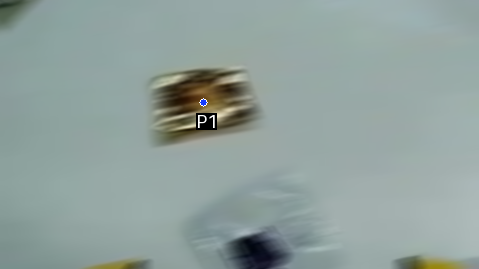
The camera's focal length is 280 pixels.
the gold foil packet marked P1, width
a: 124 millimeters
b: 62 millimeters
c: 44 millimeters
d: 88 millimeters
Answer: b
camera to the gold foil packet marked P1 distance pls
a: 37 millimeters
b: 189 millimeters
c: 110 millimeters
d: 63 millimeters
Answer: b
